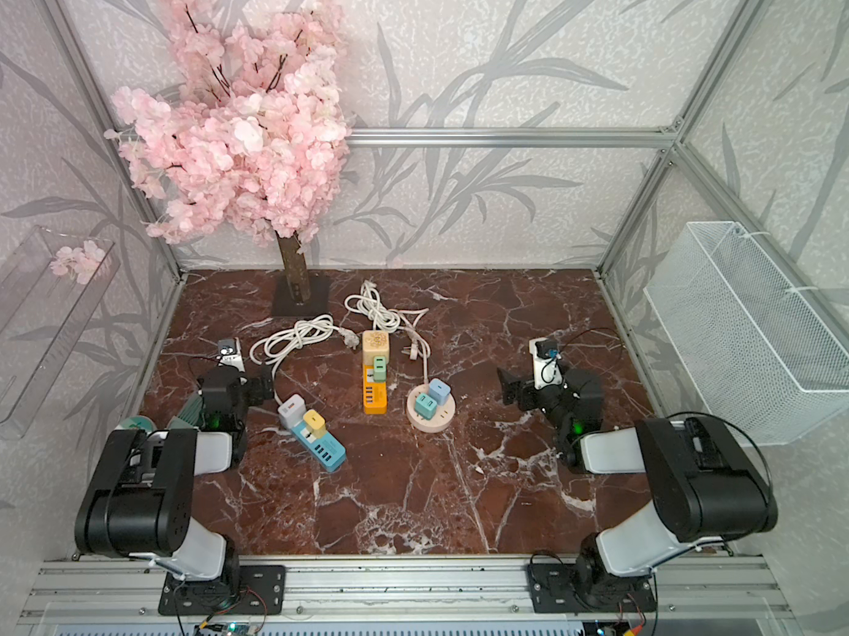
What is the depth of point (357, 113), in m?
0.940
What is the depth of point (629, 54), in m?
0.859
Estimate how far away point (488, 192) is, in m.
1.098
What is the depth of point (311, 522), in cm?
82.3
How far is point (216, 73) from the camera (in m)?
0.790
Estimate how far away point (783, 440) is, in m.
0.706
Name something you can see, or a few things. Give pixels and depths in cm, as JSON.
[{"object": "white wire mesh basket", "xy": [772, 377], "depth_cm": 61.7}]
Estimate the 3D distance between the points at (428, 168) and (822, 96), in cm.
66.0
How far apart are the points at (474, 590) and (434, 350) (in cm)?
48.4
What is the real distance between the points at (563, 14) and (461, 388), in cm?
74.5
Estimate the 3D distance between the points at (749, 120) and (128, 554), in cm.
114.8
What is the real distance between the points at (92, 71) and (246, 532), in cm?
90.7
